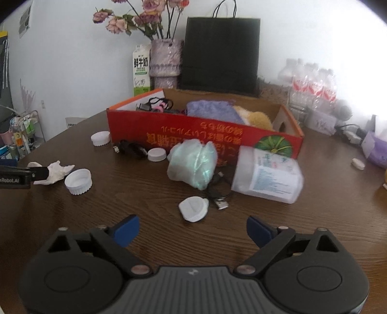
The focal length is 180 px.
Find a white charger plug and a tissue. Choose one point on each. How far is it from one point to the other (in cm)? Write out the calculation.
White charger plug: at (193, 208), depth ≈ 18.5 cm
Tissue: at (57, 173), depth ≈ 22.3 cm
Offset in the image plane ≈ 21.8 cm
Depth offset = 22.3 - 18.5 = 3.8 cm
Distance = √(offset in the image plane² + depth offset²) = √(21.8² + 3.8²) = 22.1 cm
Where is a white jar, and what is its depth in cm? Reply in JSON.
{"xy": [268, 174], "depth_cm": 19.0}
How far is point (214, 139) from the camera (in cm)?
25.6
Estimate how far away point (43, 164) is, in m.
0.267
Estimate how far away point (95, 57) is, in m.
0.723
